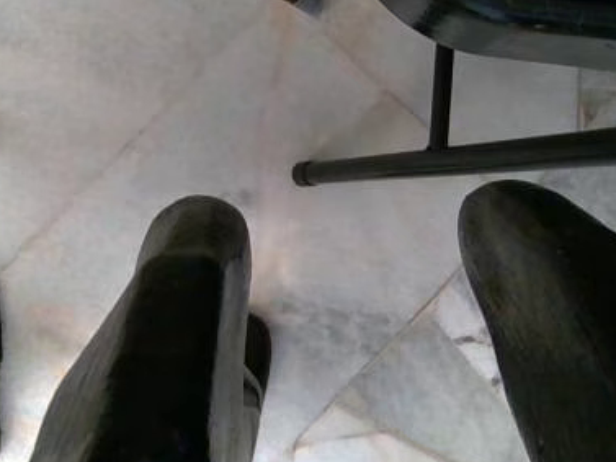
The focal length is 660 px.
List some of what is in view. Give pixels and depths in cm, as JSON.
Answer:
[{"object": "pale tiled floor", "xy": [7, 48], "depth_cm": 63.9}]

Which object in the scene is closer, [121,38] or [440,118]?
[440,118]

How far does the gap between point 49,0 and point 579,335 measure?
2.237ft

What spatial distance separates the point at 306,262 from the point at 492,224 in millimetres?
561

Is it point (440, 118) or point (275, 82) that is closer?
point (440, 118)

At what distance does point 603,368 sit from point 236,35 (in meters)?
0.624

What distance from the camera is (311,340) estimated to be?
65.7cm

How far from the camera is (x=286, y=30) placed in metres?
0.647

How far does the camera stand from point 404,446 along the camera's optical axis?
25.99 inches

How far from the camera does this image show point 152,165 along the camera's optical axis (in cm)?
64.6

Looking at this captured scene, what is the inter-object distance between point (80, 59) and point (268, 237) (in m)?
0.258

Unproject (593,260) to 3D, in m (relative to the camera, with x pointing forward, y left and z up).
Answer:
(0.077, -0.032, -0.003)

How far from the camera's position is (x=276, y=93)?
64.9 centimetres

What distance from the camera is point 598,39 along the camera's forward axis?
23.4 cm

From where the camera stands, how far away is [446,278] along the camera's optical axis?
2.158 ft

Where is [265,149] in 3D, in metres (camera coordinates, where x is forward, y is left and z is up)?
(0.650, 0.043, 0.081)

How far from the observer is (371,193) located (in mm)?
654
